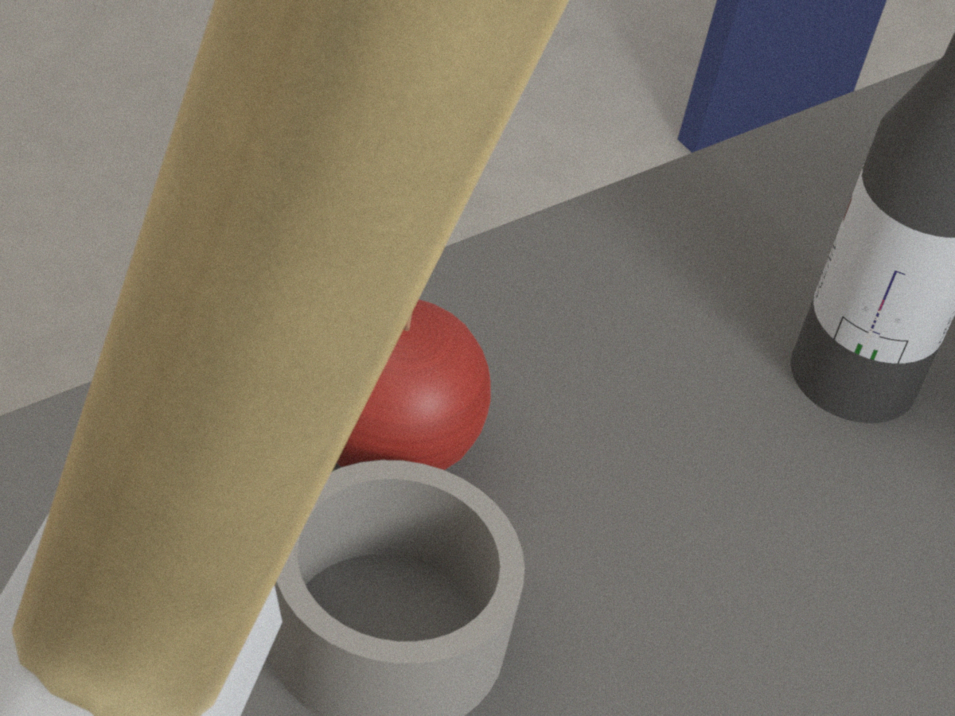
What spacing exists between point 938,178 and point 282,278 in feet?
1.48

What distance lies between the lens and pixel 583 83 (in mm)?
2366

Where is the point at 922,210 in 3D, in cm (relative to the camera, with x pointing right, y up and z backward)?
(18.0, 6.0, -76.5)

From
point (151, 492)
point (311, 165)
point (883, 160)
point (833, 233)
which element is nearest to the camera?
point (311, 165)

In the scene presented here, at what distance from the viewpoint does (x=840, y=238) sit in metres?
0.81

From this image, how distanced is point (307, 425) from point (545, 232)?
0.52 meters

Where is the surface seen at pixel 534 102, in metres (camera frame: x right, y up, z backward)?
(0.070, 0.315, -2.326)

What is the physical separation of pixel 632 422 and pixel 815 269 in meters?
0.15

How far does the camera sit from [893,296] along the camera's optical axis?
799 millimetres

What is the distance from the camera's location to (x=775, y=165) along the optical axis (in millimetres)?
974

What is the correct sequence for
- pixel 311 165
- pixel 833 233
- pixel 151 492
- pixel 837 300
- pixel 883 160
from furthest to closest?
1. pixel 833 233
2. pixel 837 300
3. pixel 883 160
4. pixel 151 492
5. pixel 311 165

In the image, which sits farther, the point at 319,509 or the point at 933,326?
the point at 933,326

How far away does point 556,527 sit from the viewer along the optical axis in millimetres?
787

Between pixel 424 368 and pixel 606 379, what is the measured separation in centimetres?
13.2

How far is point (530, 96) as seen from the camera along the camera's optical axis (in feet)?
7.65

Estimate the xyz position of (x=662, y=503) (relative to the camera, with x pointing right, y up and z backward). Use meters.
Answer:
(0.079, -0.062, -0.804)

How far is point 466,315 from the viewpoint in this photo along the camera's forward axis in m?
0.87

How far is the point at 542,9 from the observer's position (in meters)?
0.33

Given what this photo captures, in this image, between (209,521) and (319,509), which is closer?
(209,521)

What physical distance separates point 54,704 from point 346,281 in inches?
7.35

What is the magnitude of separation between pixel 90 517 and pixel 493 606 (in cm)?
27.3

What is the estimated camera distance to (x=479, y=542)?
0.73 m
